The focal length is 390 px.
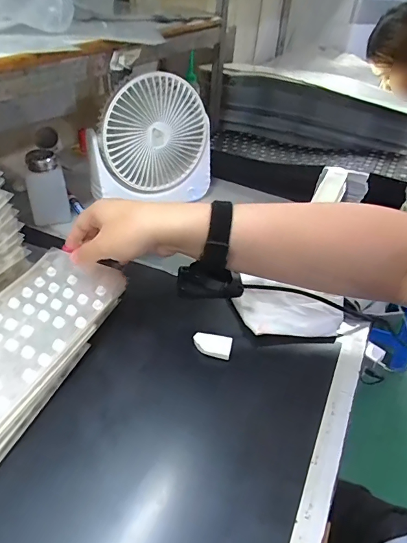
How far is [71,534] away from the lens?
27.7 cm

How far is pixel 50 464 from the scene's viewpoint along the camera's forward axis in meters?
0.31

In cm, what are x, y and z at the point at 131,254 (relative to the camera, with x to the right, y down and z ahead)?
(-7.3, -1.7, 39.1)

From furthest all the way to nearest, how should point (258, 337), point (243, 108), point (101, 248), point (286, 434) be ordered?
1. point (243, 108)
2. point (258, 337)
3. point (101, 248)
4. point (286, 434)

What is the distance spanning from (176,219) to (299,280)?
137 mm

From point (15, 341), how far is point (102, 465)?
5.62 inches

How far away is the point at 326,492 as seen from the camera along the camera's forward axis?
308mm

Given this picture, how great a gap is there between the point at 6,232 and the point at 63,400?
0.20 metres

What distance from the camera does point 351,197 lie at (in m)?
0.64

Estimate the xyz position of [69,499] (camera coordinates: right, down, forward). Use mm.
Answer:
(-102, 174, 295)

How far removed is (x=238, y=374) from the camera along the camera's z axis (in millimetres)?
394

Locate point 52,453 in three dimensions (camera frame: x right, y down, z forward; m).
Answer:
(-0.125, 0.151, 0.322)

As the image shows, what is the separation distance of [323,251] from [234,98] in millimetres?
625

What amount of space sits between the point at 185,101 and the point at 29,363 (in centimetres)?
42.8

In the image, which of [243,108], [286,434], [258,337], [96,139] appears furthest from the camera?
[243,108]

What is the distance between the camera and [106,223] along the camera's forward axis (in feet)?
1.26

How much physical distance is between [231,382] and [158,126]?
384 mm

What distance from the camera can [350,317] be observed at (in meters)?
0.46

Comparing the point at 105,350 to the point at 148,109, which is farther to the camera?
the point at 148,109

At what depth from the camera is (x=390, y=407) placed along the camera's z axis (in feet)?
3.22

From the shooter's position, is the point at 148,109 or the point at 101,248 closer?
the point at 101,248

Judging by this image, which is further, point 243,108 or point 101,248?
point 243,108

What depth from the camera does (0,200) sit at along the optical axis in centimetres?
40.2
